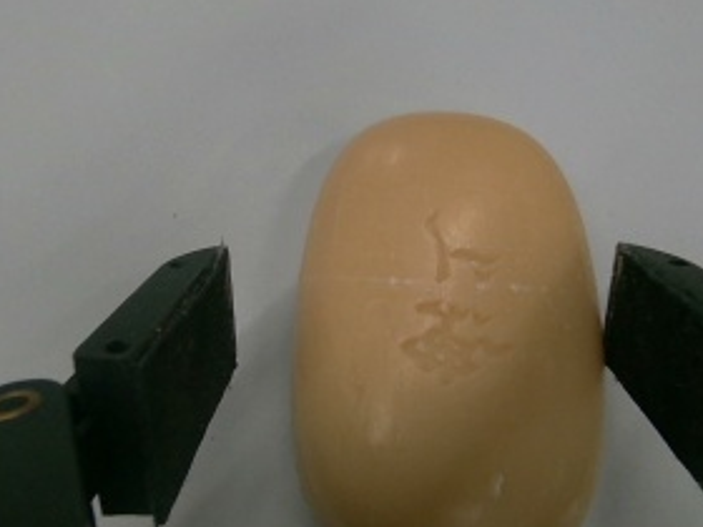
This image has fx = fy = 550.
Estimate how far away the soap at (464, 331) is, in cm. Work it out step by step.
True size ≈ 5.3 cm
Edge pixels: (297, 331), (598, 331)
Apparent size = 598 − 297 = 301 px
Distance = focal length × true size / apparent size = 550 × 5.3 / 301 = 9.7 cm
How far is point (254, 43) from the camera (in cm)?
15.1
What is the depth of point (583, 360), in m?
0.10
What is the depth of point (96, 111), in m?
0.14
